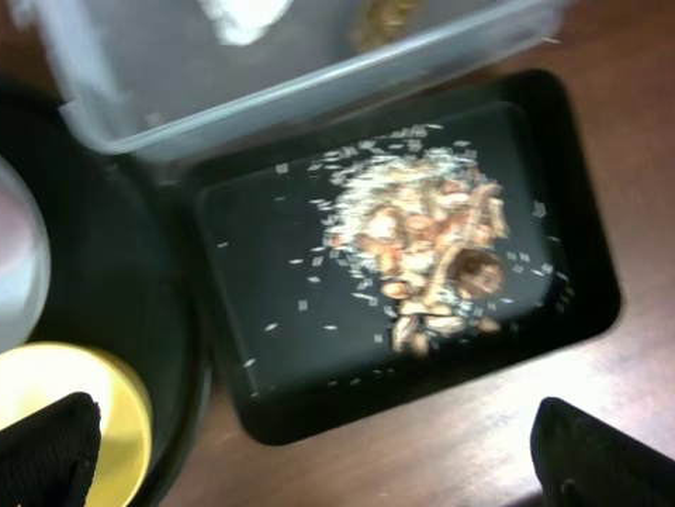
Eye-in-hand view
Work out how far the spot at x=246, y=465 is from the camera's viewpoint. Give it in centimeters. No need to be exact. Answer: 33 centimeters
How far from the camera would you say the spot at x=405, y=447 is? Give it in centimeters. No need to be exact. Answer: 34 centimeters
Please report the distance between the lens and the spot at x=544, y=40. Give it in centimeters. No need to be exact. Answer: 35 centimeters
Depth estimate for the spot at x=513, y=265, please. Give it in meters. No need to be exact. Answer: 0.35 meters
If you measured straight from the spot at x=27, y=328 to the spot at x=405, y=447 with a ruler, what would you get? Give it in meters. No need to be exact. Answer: 0.28 meters
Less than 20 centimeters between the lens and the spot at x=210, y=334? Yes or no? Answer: no
